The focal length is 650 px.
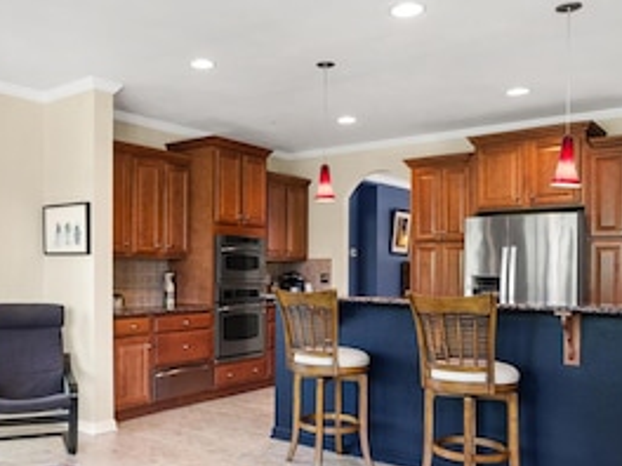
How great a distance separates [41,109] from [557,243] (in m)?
4.38

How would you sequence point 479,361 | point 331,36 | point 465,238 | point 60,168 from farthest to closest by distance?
point 465,238 > point 60,168 > point 331,36 > point 479,361

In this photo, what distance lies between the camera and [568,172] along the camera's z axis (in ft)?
12.8

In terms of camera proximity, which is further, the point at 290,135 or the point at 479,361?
the point at 290,135

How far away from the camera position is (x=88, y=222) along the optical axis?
4713 mm

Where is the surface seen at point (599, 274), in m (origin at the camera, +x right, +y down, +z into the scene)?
(2.31, 0.37, 5.58)

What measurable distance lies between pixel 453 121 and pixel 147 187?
294 cm

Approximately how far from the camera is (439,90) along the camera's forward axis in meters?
5.35

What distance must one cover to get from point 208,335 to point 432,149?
3016 mm

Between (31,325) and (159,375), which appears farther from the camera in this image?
(159,375)

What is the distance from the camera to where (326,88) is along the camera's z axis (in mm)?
5234

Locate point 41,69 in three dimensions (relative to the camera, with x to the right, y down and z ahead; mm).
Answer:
(-1951, -1160, 4537)

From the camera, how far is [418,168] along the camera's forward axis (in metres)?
6.52

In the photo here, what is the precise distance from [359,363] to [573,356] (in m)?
1.16

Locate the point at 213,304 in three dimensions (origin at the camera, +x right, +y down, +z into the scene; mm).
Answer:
(-966, 707, 6095)

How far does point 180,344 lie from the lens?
5.73 metres

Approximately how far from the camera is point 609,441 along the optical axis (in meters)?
3.49

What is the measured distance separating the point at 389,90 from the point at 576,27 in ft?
5.17

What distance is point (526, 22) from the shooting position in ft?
13.0

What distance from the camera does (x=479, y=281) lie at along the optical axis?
19.5 feet

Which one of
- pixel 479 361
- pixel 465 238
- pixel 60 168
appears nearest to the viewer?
pixel 479 361

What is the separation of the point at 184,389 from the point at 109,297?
1447mm

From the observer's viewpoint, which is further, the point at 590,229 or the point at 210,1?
the point at 590,229
